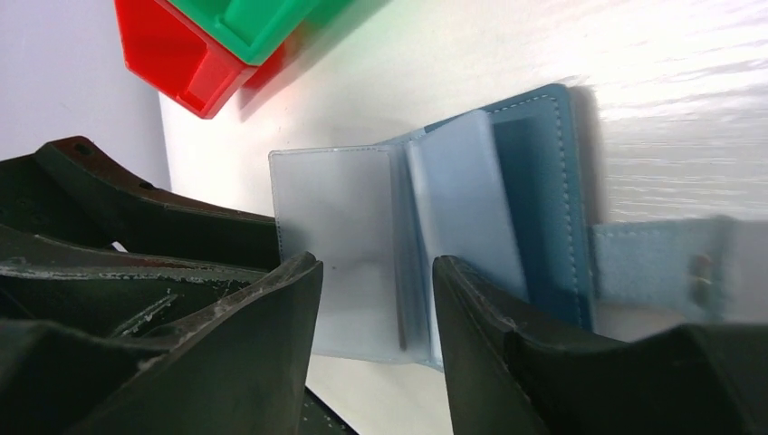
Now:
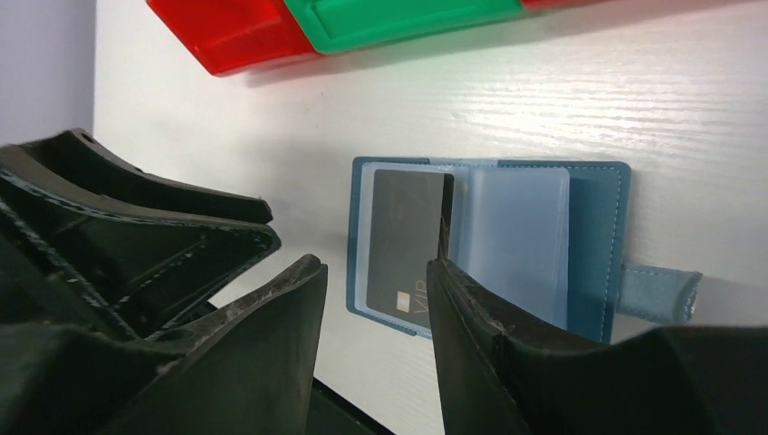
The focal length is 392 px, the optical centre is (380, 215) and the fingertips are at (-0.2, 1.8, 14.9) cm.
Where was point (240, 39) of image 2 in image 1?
[199, 76]
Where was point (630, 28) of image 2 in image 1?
out of view
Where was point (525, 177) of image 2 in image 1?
[449, 137]
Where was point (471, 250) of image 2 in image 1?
[426, 247]
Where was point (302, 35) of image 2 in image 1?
[230, 53]
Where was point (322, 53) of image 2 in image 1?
[253, 64]
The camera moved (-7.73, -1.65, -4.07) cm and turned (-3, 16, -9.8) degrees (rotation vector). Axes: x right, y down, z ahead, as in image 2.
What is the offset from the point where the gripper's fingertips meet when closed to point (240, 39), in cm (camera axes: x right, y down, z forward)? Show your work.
Same point in image 1: (199, 76)
Lens distortion: small
With the camera's turn undone = (199, 76) rotated by (3, -16, 9.8) degrees = (72, -23)
Shift in x = 72 - 240 = -168 px
Pixels from centre = 72 - 380 = -308 px
Depth = (focal length · move right - pixels from centre · move ahead) / shift = (392 · (-7.73) - (-308) · (-4.07)) / (-168) = (-3030.16 - 1253.56) / (-168) = -4283.72 / (-168) = 25.5 cm
Right of the camera ≈ -9.2 cm
Down from the camera ≈ -11.6 cm
Offset = (right, down, depth) - fingertips = (-9.2, -11.6, 25.5) - (-0.2, 1.8, 14.9) = (-9.0, -13.4, 10.6) cm
Would closing now pinch that exact spot? no
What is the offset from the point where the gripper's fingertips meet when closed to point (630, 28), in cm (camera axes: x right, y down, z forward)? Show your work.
Same point in image 1: out of view, so can't triangulate
Depth by eye ≈ 16.2 cm
Right of the camera ≈ 10.5 cm
Down from the camera ≈ -7.9 cm
Offset = (right, down, depth) - fingertips = (10.5, -7.9, 16.2) - (-0.2, 1.8, 14.9) = (10.7, -9.7, 1.3) cm
Would closing now pinch that exact spot? no
